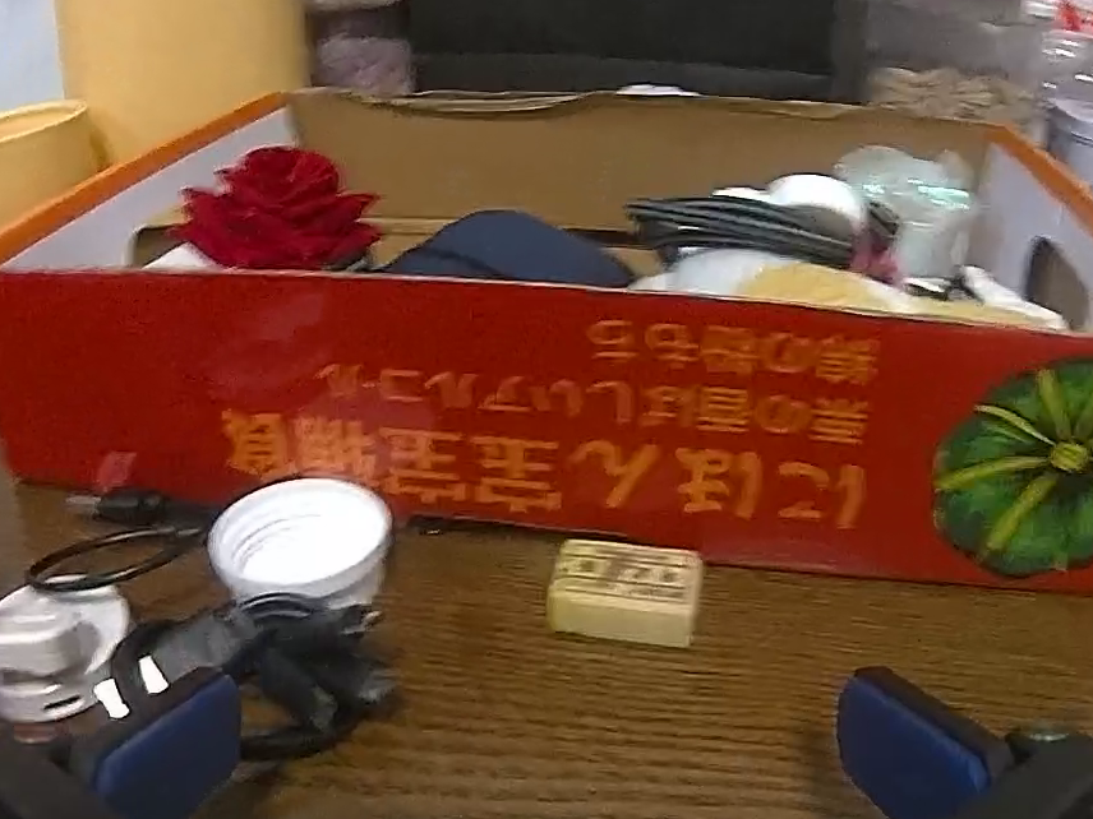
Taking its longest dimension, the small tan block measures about 3.2 cm.
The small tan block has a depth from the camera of 20.1 cm.
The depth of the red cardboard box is 20.3 cm.
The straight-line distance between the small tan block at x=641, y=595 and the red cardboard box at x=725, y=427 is 4.0 cm.
